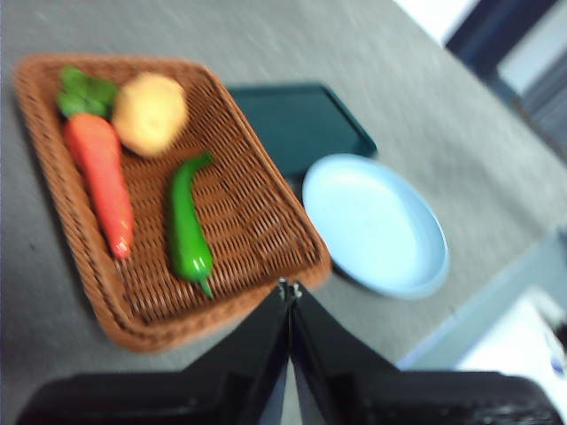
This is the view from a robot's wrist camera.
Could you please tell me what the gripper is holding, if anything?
The gripper doesn't appear to be holding anything.
Tell me how far into the scene the spot at (438,111) sits, measured from the camera. Roughly is fine.
Roughly 31 in
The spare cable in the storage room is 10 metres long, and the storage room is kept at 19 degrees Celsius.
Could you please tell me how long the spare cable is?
The spare cable is 10 metres long.
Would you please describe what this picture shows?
A black gripper is above a grey surface with a brown woven basket holding an orange carrot, a green pepper and a rounded yellow item, beside a dark tray and a light blue dish.
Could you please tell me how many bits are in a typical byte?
Eight bits.
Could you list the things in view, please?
I can see a brown basket, an orange carrot, a green pepper, a rounded yellow item, a dark tray, a light blue dish and part of a black gripper.
